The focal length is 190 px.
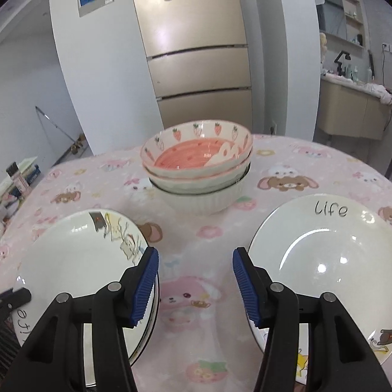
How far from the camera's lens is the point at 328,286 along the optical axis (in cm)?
13.1

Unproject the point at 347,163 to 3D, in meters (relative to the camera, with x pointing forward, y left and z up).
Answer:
(0.270, -0.297, 0.067)

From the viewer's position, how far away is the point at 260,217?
0.21 metres

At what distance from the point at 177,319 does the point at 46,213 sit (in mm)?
335

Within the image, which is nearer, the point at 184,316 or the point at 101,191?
the point at 184,316

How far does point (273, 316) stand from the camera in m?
0.06

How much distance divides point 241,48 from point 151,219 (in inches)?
36.44

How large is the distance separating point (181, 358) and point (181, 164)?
222mm

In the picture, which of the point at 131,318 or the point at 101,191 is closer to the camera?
the point at 131,318

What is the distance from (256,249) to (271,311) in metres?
0.09

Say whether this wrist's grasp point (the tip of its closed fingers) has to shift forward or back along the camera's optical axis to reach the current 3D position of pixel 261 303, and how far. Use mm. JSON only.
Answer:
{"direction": "back", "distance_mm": 65}

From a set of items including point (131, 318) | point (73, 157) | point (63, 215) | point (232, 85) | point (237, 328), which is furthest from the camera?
point (73, 157)

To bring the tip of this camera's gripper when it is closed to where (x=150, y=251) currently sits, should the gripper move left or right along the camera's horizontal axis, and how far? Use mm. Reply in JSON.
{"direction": "left", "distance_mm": 28}

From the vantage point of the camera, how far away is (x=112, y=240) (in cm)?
19.0

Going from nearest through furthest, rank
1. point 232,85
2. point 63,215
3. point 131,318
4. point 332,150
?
point 131,318, point 63,215, point 332,150, point 232,85

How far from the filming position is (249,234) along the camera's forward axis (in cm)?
19.8

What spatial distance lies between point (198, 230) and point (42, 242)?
211mm

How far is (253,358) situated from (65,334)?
0.14 meters

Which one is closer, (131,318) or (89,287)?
(131,318)

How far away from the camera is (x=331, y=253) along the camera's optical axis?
15.7 cm

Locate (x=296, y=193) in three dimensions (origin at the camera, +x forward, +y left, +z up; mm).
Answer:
(234, -141, 5)

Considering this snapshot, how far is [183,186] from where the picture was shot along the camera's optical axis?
0.16 m

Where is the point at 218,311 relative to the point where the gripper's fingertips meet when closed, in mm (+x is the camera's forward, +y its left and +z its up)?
(12, -19, -59)

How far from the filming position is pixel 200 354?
111 millimetres

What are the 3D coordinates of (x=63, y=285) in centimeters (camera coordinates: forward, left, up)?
(16.1, 16.1, -10.5)

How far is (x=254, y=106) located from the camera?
1362 mm

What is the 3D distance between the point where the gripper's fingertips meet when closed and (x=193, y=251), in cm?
6.7
